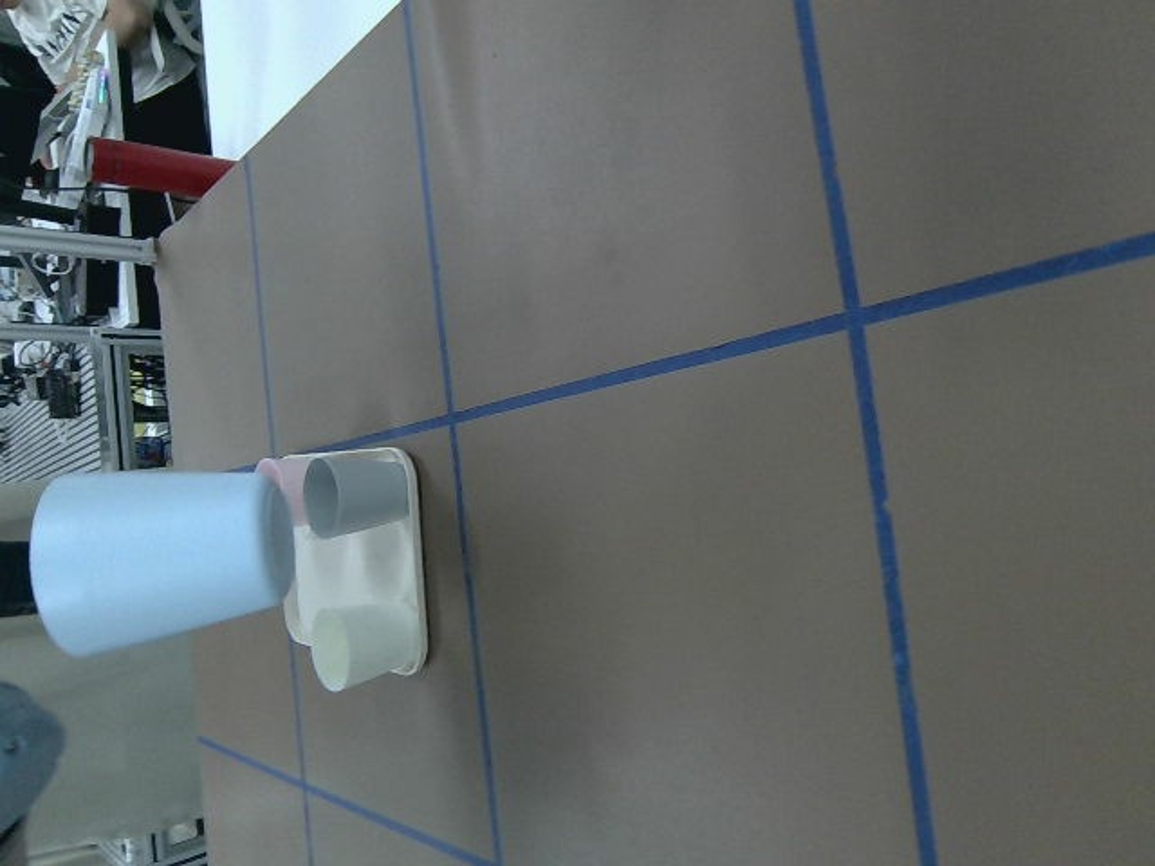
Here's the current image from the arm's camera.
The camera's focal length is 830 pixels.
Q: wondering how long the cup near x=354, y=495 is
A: roughly 9.9 cm
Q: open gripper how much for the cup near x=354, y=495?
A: roughly 6.8 cm
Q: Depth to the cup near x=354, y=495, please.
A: roughly 74.5 cm
